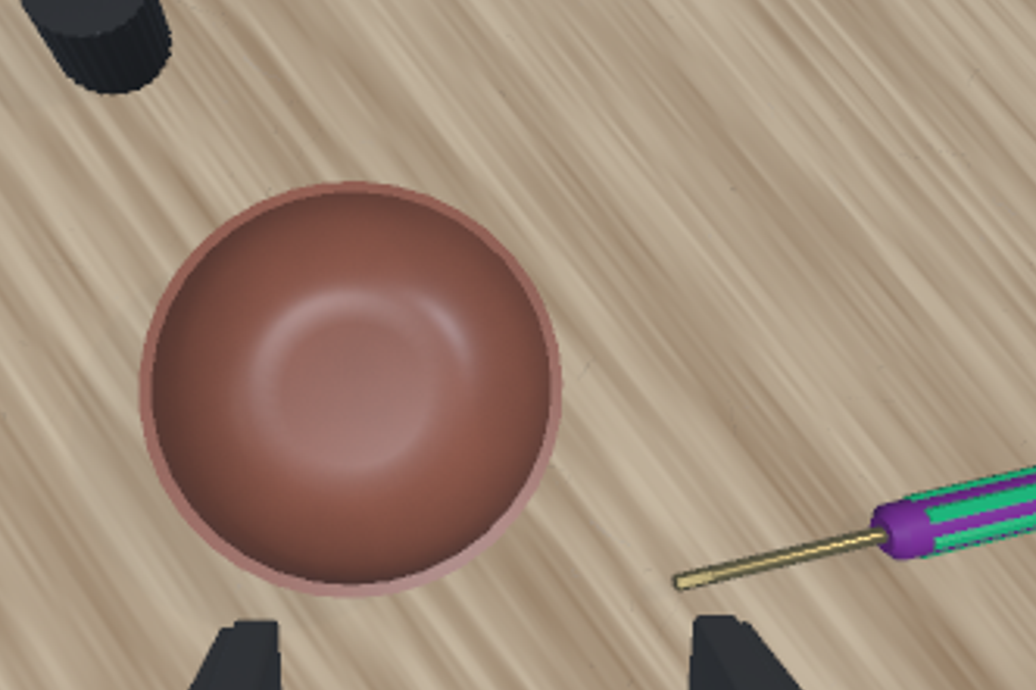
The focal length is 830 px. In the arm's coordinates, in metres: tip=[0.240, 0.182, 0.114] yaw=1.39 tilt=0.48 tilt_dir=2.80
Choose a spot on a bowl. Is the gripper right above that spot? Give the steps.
Bowl: pixel (351, 388)
Going straight down, the gripper lands at: (423, 596)
Gap right in the image: about -0.020 m
Gap up in the image: about 0.056 m
Image right, in the arm's axes = (cos(yaw), sin(yaw)) = (cos(1.39), sin(1.39)) = (0.180, 0.984)
Image up, in the arm's axes = (-sin(yaw), cos(yaw)) = (-0.984, 0.180)
Move = gap right * image right + gap up * image up = -0.020 * (0.180, 0.984) + 0.056 * (-0.984, 0.180) = (-0.059, -0.010) m
New position = tip + move = (0.240, 0.182) + (-0.059, -0.010) = (0.181, 0.172) m
Length of the move = sqrt((-0.059)^2 + (-0.010)^2) = 0.060 m
Lined up (within 0.02 m)? 0.060 >= 0.02, so no
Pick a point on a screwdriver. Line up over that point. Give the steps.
Screwdriver: pixel (953, 516)
Going straight down, the gripper lands at: (423, 596)
Gap right in the image: about 0.145 m
Gap up in the image: about 0.020 m
Image right, in the arm's axes = (cos(yaw), sin(yaw)) = (cos(1.39), sin(1.39)) = (0.180, 0.984)
Image up, in the arm's axes = (-sin(yaw), cos(yaw)) = (-0.984, 0.180)
Move = gap right * image right + gap up * image up = 0.145 * (0.180, 0.984) + 0.020 * (-0.984, 0.180) = (0.006, 0.146) m
New position = tip + move = (0.240, 0.182) + (0.006, 0.146) = (0.246, 0.328) m
Length of the move = sqrt(0.006^2 + 0.146^2) = 0.146 m
Lined up before moving (within 0.02 m)? 0.146 >= 0.02, so no
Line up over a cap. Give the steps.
Cap: pixel (95, 7)
Going straight down, the gripper lands at: (423, 596)
Gap right in the image: about -0.089 m
Gap up in the image: about 0.153 m
Image right, in the arm's axes = (cos(yaw), sin(yaw)) = (cos(1.39), sin(1.39)) = (0.180, 0.984)
Image up, in the arm's axes = (-sin(yaw), cos(yaw)) = (-0.984, 0.180)
Move = gap right * image right + gap up * image up = -0.089 * (0.180, 0.984) + 0.153 * (-0.984, 0.180) = (-0.167, -0.060) m
New position = tip + move = (0.240, 0.182) + (-0.167, -0.060) = (0.073, 0.122) m
Length of the move = sqrt((-0.167)^2 + (-0.060)^2) = 0.177 m
Lined up before moving (within 0.02 m)? 0.177 >= 0.02, so no
